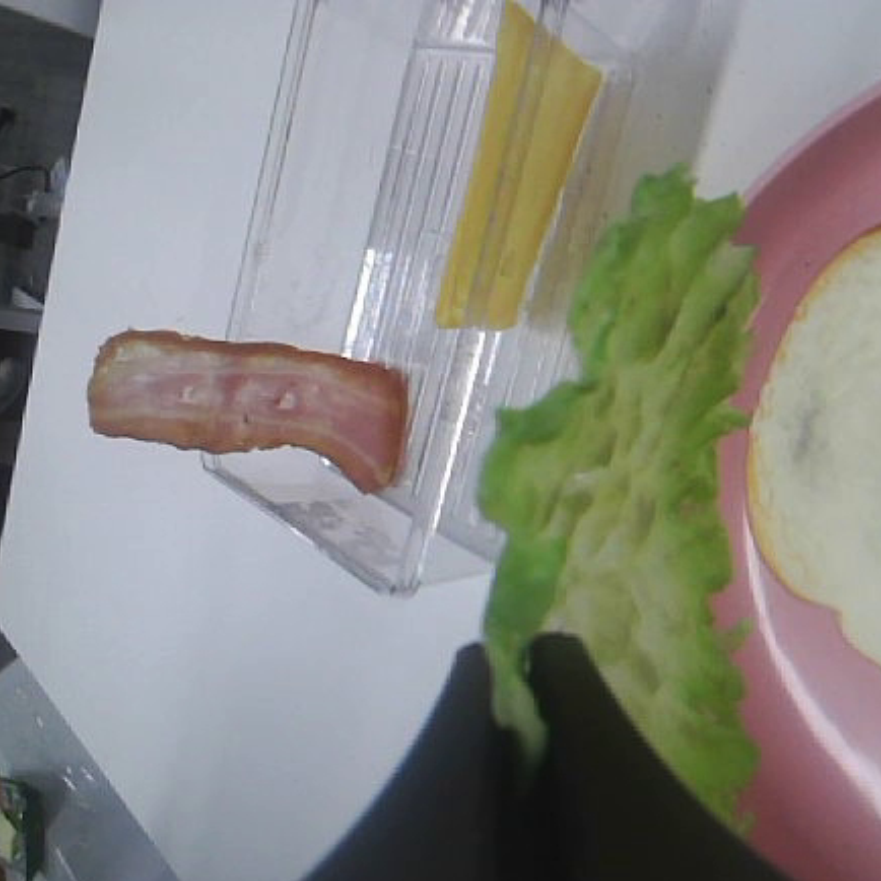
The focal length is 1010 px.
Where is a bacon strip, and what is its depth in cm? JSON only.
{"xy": [165, 386], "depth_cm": 37.5}
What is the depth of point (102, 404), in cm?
36.6
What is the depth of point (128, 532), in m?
0.541
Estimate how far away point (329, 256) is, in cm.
42.1
